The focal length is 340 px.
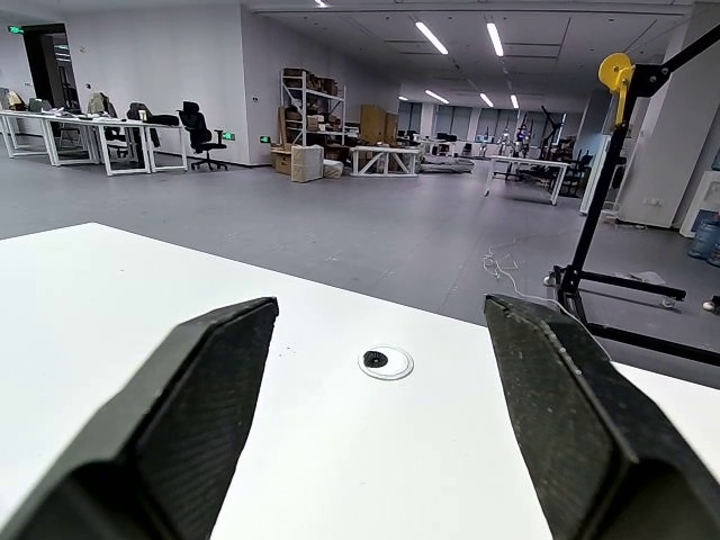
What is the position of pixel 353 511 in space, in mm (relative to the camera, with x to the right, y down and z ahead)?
(-13, 144, 219)

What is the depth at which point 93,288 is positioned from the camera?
45.3 centimetres

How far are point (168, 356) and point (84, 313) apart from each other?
45.2 cm

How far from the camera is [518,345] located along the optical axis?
79 millimetres

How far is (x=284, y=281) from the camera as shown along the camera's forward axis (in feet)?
1.694

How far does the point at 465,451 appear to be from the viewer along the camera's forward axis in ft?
0.876

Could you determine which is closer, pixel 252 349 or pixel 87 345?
pixel 252 349

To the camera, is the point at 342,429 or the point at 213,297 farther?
the point at 213,297

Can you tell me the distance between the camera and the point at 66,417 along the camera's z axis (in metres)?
0.264

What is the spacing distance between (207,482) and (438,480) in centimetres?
21.9

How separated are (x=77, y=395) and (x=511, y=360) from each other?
1.173 feet

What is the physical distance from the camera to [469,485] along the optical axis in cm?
24.1

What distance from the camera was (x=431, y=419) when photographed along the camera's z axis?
0.967 ft

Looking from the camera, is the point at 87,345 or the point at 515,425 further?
the point at 87,345

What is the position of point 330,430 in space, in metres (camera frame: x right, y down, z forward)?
(-0.036, 0.116, 0.275)

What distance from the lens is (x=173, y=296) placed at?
451 millimetres

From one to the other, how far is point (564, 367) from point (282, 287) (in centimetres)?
46.6

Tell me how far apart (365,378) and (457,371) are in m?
0.098

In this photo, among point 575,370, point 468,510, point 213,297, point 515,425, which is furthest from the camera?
point 213,297

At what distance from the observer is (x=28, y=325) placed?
1.206ft

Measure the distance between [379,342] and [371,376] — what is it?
5.9cm

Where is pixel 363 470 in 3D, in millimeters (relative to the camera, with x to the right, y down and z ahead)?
(-8, 133, 245)

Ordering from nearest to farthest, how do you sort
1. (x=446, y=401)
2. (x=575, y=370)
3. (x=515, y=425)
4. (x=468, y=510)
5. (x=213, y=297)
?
(x=575, y=370)
(x=515, y=425)
(x=468, y=510)
(x=446, y=401)
(x=213, y=297)
